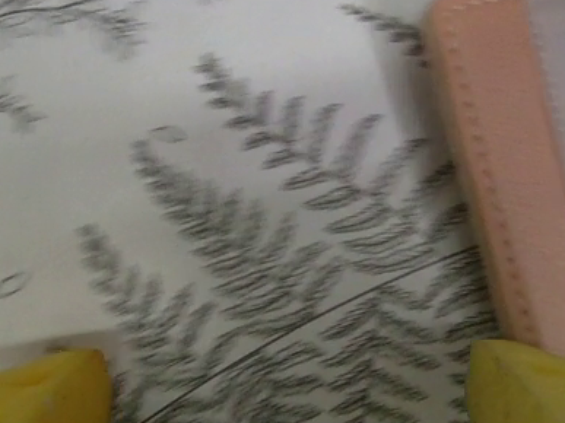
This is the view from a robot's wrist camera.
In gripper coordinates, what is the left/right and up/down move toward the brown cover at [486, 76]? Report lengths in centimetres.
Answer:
It's 3.4 cm right and 4.3 cm up in the gripper's frame.
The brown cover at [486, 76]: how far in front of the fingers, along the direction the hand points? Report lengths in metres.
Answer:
Something like 0.026 m.
